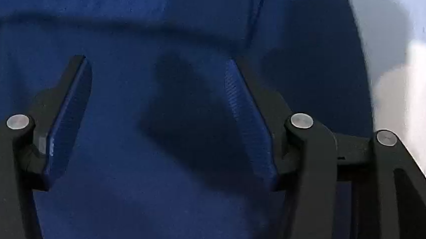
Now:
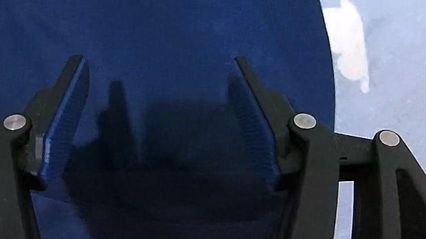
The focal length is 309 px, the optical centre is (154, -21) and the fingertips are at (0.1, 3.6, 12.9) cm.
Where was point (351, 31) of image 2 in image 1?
[423, 97]
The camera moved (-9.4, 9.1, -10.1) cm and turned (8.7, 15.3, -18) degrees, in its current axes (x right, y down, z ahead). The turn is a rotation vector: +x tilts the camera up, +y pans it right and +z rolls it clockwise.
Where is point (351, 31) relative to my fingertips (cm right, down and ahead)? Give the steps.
Match in image 1: (423, 97)
Lens distortion: too large to triangulate
Estimated depth ≈ 25.5 cm
Right of the camera ≈ 19.3 cm
Down from the camera ≈ 5.1 cm
From the fingertips = (right, down, depth) − fingertips = (19.3, 5.1, 25.5) − (0.1, 3.6, 12.9) = (19.2, 1.5, 12.6) cm
If I closed now, would that point be between the fingertips? no
